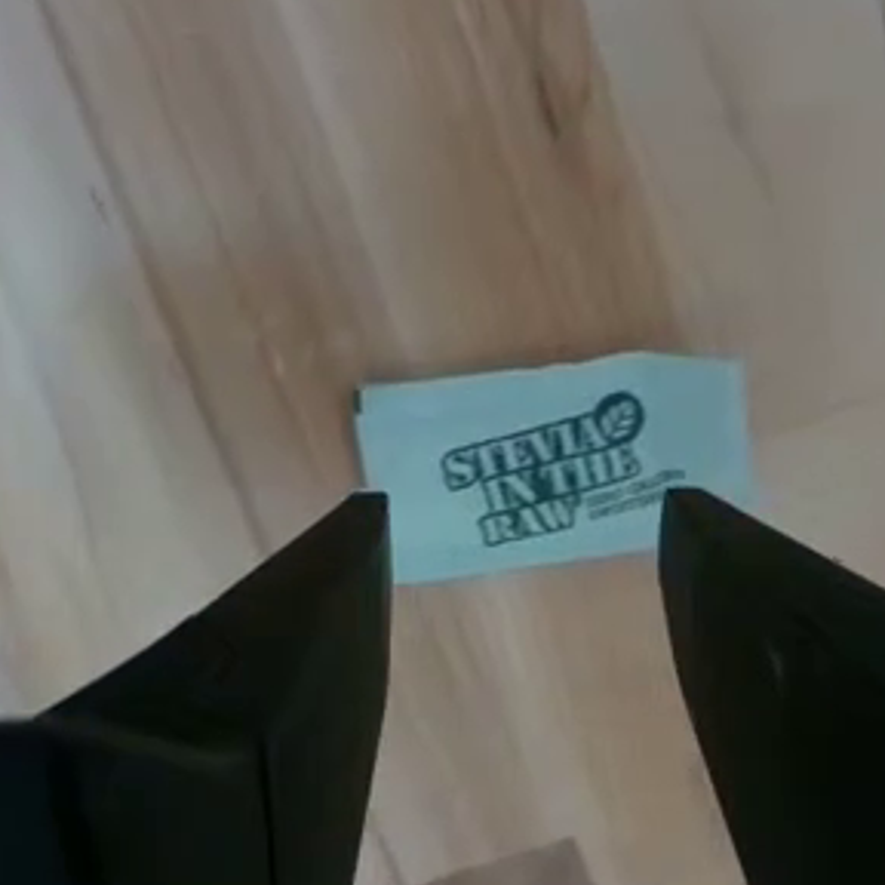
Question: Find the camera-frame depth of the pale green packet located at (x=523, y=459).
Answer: Depth: 16.2 cm.

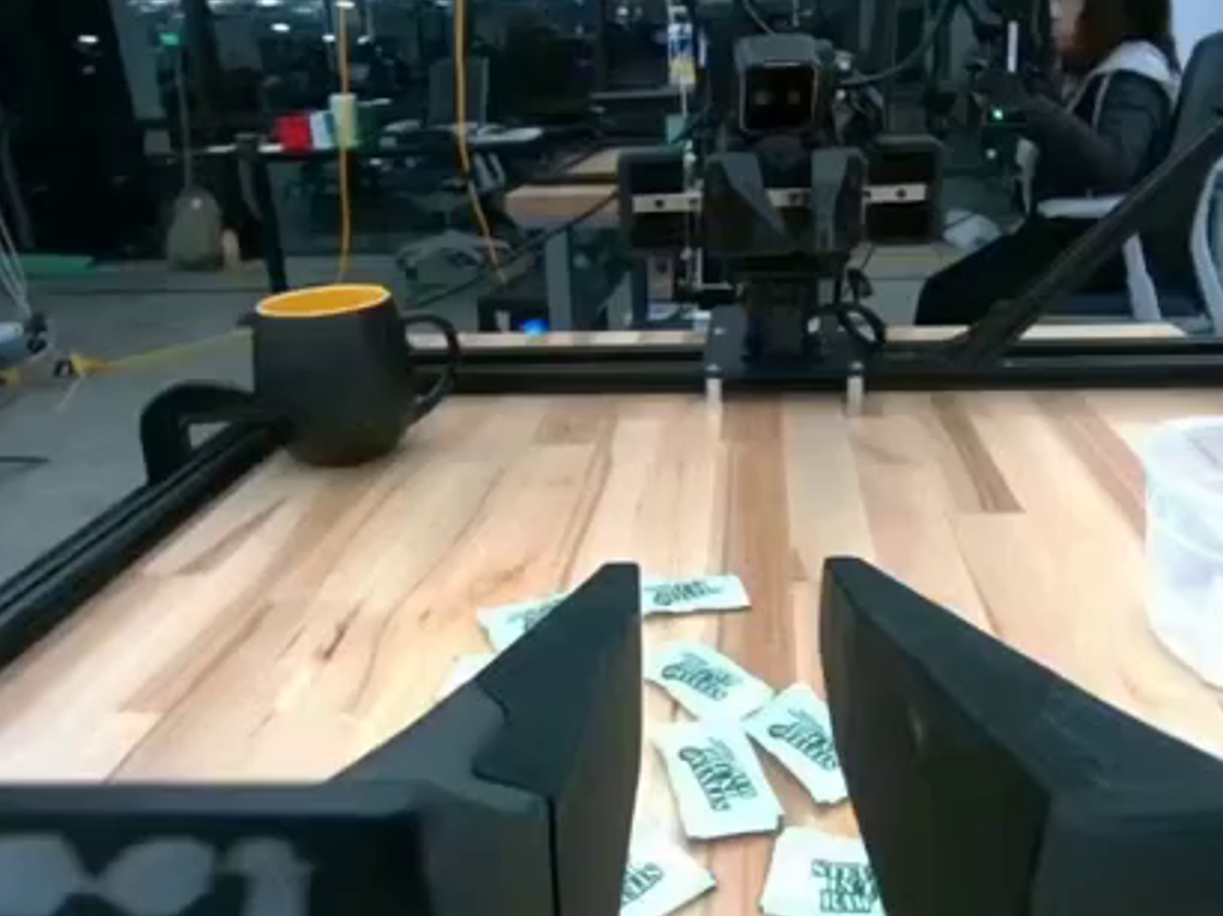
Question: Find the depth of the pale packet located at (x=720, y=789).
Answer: Depth: 34.3 cm.

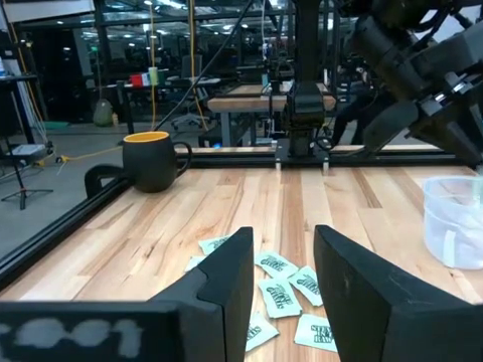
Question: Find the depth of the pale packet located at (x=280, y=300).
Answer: Depth: 34.4 cm.

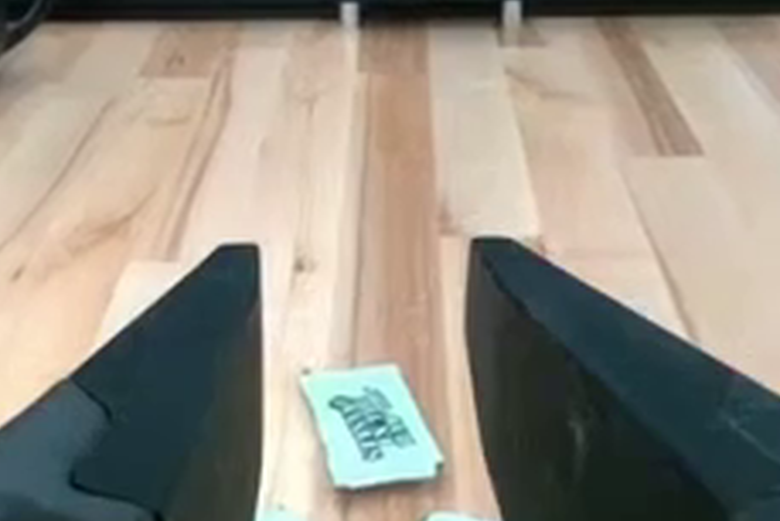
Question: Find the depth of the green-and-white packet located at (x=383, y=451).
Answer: Depth: 34.9 cm.

